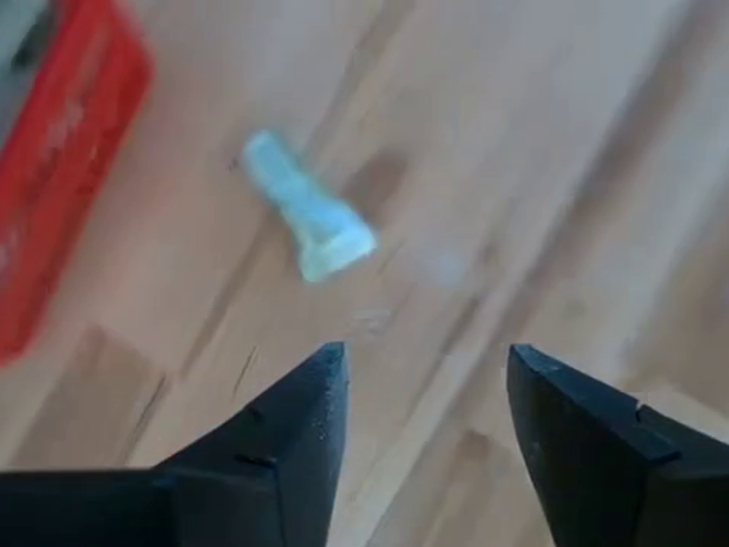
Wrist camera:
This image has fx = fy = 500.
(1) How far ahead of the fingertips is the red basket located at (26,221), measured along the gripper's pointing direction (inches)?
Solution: The approach-axis offset between the TCP and the red basket located at (26,221) is 2.3 inches.
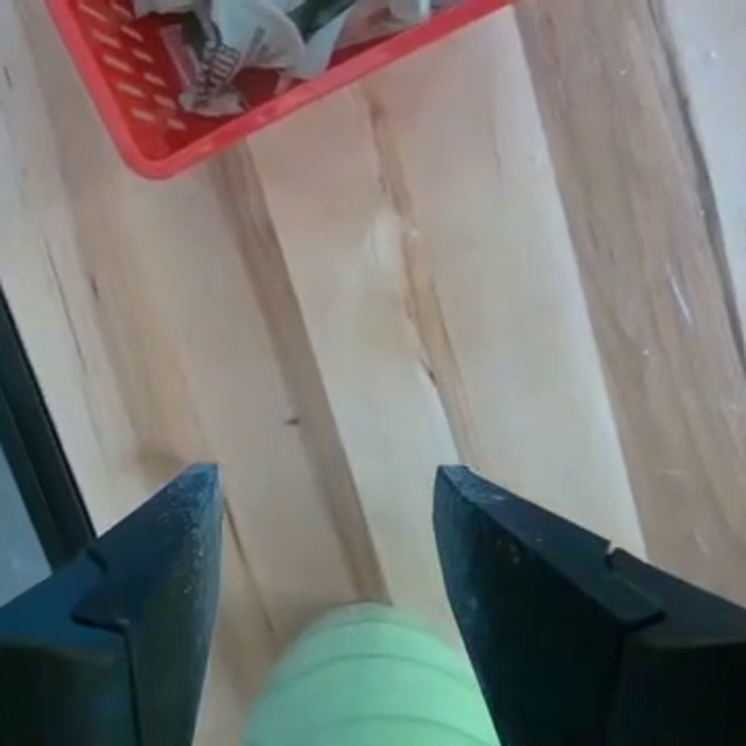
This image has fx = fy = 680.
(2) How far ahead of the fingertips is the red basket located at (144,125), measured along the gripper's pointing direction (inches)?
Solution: The approach-axis offset between the TCP and the red basket located at (144,125) is 3.3 inches.
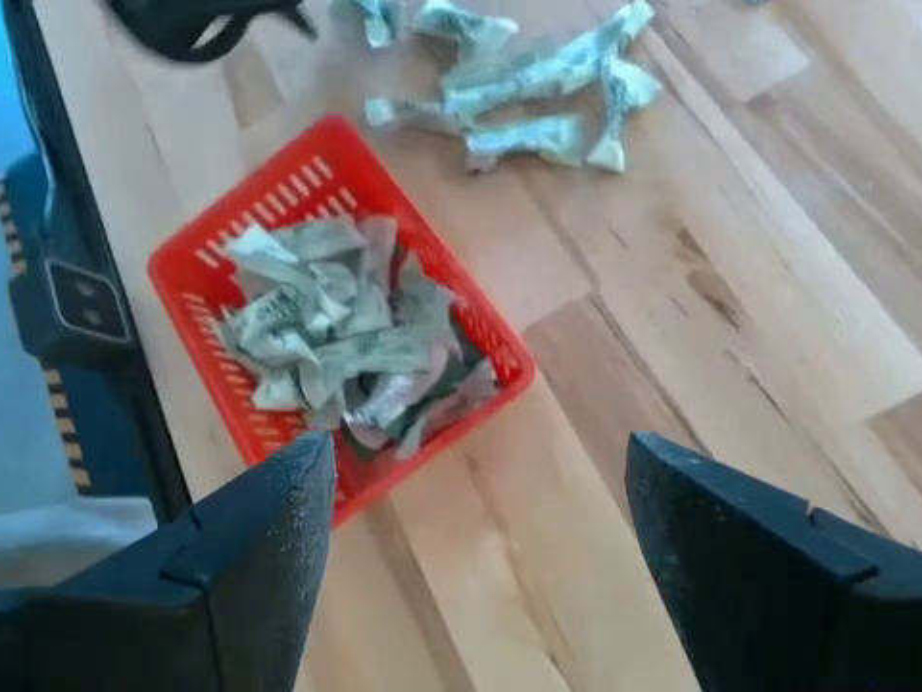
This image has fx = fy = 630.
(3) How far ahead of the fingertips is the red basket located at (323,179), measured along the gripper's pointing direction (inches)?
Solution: The approach-axis offset between the TCP and the red basket located at (323,179) is 8.2 inches.
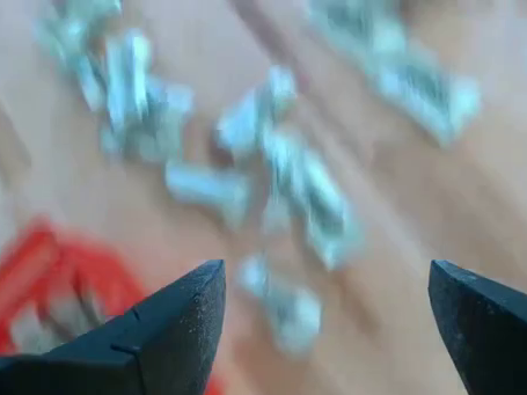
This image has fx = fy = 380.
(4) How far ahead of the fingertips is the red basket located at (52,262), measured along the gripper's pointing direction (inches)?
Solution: The approach-axis offset between the TCP and the red basket located at (52,262) is 4.1 inches.
